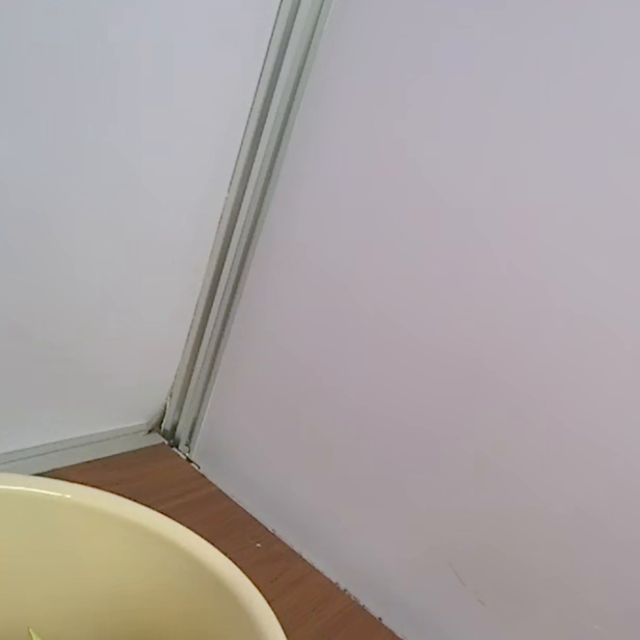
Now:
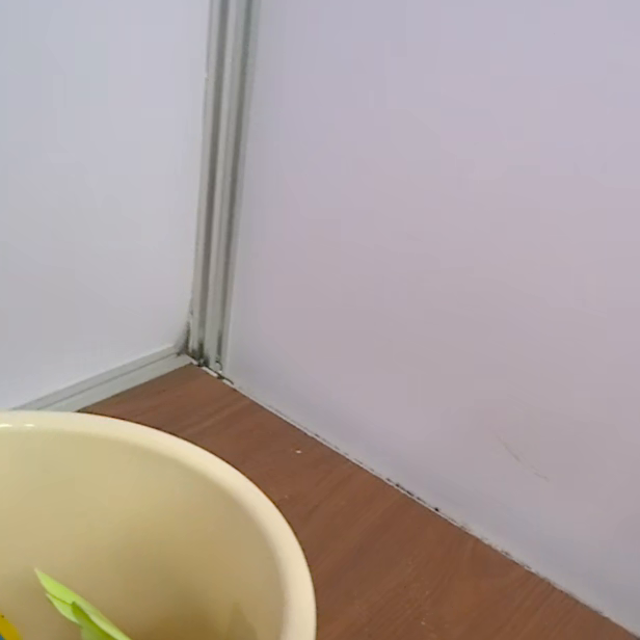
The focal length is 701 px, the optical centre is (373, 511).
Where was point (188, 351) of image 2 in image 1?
[160, 430]
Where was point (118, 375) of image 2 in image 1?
[88, 443]
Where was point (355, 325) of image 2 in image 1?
[328, 434]
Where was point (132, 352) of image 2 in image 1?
[106, 423]
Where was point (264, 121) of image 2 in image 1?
[271, 238]
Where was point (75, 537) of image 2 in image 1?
[58, 602]
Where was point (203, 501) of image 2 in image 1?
[195, 587]
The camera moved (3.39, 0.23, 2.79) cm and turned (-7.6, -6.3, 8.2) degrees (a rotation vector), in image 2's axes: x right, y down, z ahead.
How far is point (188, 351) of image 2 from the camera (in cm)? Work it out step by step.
Same point in image 1: (160, 430)
Lens distortion: small, but non-square pixels can throw off triangulation
Depth ≈ 82.1 cm
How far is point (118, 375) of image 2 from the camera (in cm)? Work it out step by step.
Same point in image 1: (88, 443)
Lens distortion: small, but non-square pixels can throw off triangulation
Depth ≈ 72.4 cm
